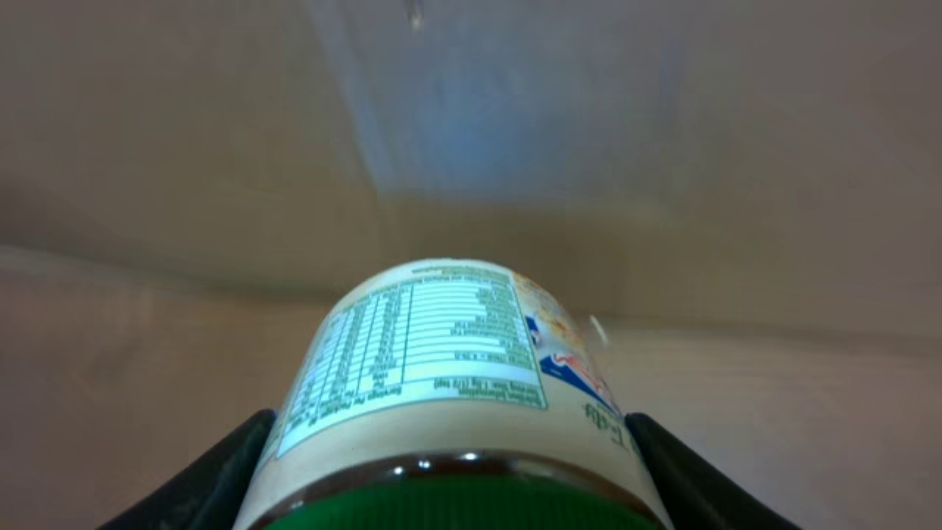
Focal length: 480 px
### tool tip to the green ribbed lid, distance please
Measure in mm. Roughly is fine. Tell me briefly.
The distance from the fingertips to the green ribbed lid is 38 mm.

